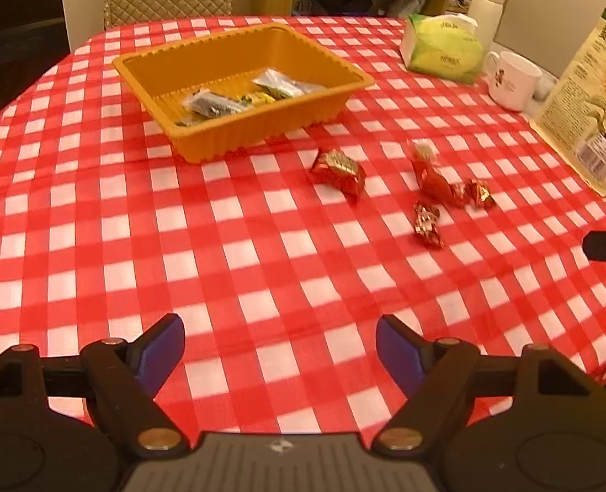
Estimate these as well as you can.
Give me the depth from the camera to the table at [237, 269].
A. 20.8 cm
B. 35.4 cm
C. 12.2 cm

B

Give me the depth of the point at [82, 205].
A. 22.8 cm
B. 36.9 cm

B

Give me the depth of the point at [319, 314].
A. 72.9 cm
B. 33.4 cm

B

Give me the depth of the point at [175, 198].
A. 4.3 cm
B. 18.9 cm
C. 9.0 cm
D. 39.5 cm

D

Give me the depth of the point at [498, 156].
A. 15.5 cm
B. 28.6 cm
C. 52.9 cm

C

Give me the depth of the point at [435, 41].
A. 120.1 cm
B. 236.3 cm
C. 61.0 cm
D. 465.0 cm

C

